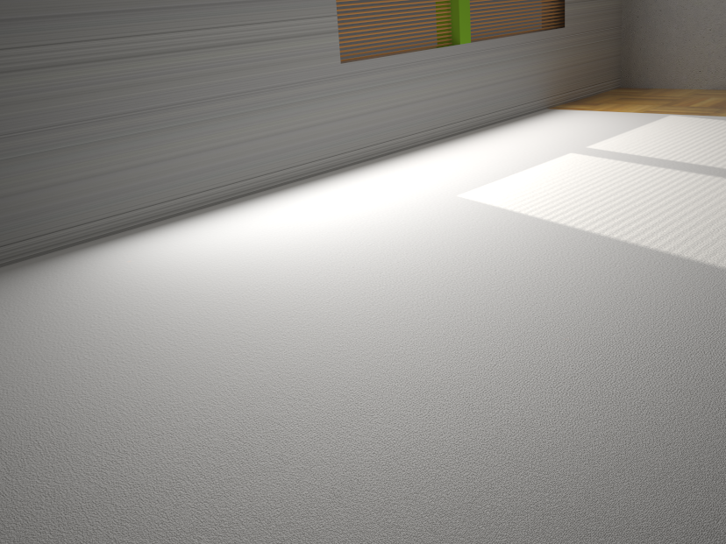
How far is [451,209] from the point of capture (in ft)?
12.8

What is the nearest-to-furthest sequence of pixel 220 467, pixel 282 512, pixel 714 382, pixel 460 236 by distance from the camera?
1. pixel 282 512
2. pixel 220 467
3. pixel 714 382
4. pixel 460 236

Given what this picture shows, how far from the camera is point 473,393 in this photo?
2.14 metres

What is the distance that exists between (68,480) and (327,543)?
0.69 m

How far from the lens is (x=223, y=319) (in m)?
2.74

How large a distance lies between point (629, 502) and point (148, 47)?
315 cm

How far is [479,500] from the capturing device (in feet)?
5.59

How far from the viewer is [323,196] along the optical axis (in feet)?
14.2

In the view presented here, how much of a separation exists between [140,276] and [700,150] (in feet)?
11.3

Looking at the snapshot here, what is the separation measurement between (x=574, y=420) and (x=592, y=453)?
0.47 feet

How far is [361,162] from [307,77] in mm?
745

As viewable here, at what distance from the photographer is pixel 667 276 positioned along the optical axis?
2851 millimetres

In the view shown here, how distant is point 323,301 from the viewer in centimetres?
284

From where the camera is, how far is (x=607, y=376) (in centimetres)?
218

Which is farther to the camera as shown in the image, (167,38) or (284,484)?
(167,38)

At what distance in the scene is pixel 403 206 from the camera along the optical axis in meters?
4.01

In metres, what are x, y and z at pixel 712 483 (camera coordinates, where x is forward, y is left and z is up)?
(1.71, -0.74, -0.45)

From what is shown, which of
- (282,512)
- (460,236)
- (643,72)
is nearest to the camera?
(282,512)

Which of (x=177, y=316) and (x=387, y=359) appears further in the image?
(x=177, y=316)

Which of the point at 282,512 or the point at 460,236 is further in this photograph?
the point at 460,236

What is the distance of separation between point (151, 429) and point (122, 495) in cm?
28

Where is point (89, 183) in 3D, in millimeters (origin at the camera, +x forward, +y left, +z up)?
(3733, 1341, 434)

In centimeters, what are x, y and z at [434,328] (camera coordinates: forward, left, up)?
(256, -23, -18)
